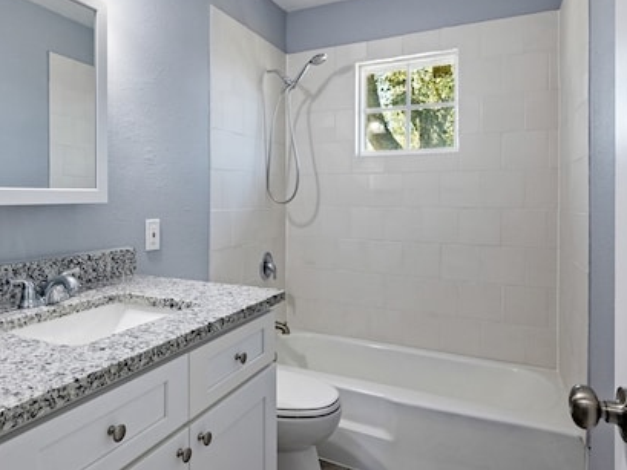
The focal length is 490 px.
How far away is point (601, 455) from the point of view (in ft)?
5.45

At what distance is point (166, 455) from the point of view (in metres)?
1.00

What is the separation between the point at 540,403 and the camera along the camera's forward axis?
8.14 ft

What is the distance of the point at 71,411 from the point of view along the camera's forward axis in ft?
2.53

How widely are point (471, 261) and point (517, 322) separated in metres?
0.37

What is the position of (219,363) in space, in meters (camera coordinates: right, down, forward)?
(-0.24, 0.32, 1.21)

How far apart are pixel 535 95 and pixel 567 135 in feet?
1.18

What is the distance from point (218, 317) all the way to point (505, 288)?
75.9 inches

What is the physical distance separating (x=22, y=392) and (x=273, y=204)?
2270 mm

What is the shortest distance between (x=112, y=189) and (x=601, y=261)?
62.9 inches

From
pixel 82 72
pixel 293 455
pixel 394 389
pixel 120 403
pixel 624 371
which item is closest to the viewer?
pixel 624 371

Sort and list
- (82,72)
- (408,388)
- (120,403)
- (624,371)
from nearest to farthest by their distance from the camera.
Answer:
(624,371)
(120,403)
(82,72)
(408,388)

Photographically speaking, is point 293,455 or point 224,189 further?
point 224,189

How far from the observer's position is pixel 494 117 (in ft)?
8.67

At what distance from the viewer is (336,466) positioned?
7.61ft

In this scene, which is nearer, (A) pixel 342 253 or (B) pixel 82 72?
(B) pixel 82 72

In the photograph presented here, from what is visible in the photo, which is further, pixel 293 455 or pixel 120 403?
pixel 293 455

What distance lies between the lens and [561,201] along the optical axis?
2479 mm

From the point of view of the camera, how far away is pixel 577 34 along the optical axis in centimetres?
203

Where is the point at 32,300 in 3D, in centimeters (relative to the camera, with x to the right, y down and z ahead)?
(-76, 18, 122)

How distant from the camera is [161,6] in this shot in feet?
6.06

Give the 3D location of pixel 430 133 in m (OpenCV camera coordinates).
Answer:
(0.63, -0.57, 2.82)

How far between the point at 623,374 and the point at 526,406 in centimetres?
200
